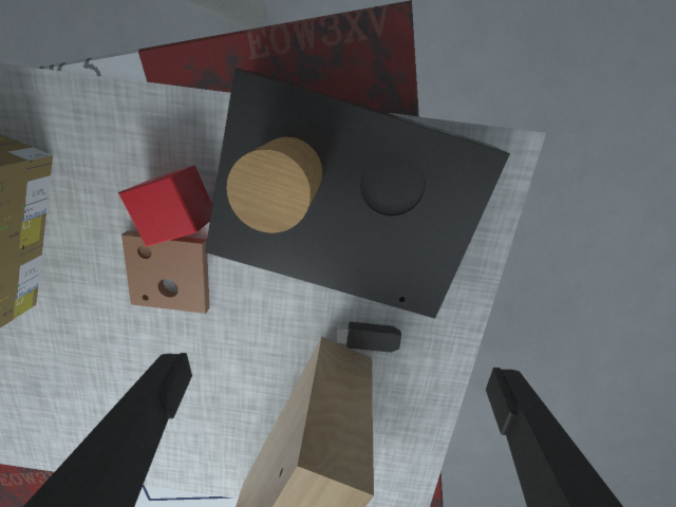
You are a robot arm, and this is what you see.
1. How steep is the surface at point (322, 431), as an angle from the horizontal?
90°
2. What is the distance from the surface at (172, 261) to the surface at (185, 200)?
0.07 m
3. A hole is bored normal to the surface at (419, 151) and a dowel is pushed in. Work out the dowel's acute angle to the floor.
90°
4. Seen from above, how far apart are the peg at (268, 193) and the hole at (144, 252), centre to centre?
0.13 m
